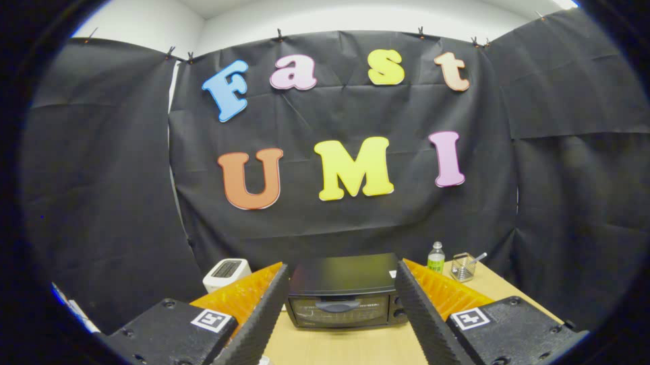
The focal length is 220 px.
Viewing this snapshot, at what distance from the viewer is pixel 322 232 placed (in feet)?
3.126

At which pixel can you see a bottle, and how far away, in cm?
(436,256), 64.7 cm

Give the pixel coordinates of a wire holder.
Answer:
(462, 266)

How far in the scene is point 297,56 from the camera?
91.6cm

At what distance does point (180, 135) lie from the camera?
909 millimetres

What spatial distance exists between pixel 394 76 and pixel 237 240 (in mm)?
1191

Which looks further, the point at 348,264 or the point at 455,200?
the point at 455,200

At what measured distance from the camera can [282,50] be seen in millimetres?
921

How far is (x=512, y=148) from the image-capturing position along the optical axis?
885 mm

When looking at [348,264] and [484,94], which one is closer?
[348,264]

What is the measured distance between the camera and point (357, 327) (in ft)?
1.619

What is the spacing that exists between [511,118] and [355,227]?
45.48 inches

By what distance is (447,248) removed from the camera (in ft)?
3.058

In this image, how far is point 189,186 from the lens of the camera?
0.939 metres

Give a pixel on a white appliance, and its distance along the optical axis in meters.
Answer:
(226, 272), 0.631 meters

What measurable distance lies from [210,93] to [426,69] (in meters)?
1.155

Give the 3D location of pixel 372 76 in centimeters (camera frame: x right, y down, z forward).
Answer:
(21.9, -58.8, 91.2)

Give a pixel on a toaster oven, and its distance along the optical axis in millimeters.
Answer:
(342, 292), 473 millimeters

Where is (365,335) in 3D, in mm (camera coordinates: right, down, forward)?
(101, 506, 463)

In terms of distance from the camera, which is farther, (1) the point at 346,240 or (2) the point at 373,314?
(1) the point at 346,240

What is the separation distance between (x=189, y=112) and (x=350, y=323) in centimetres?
128.0
